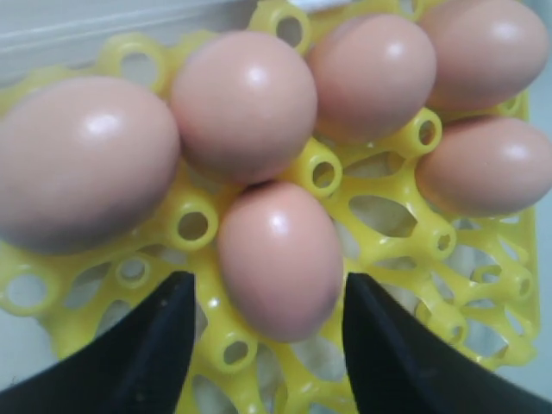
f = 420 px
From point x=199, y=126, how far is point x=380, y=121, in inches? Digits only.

2.3

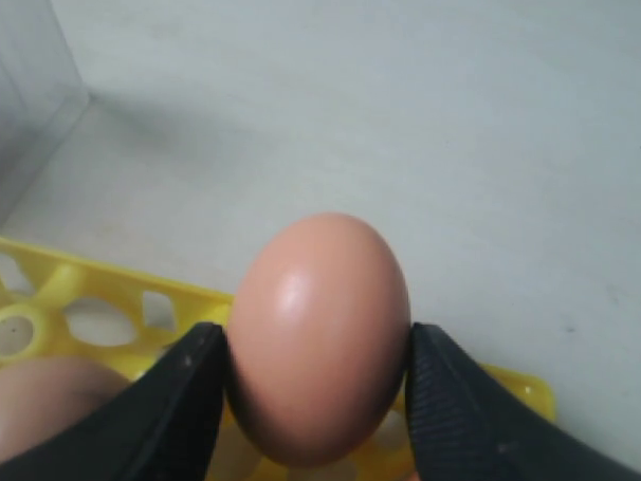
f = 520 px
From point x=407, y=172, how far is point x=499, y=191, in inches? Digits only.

1.6

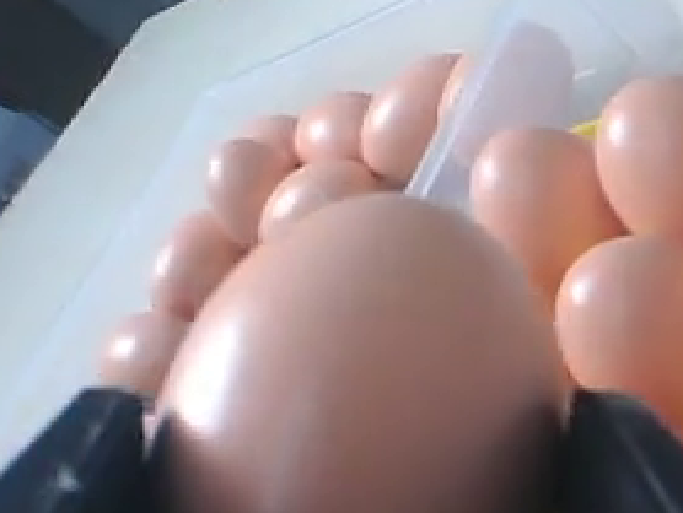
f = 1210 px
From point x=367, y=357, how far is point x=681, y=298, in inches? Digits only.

6.3

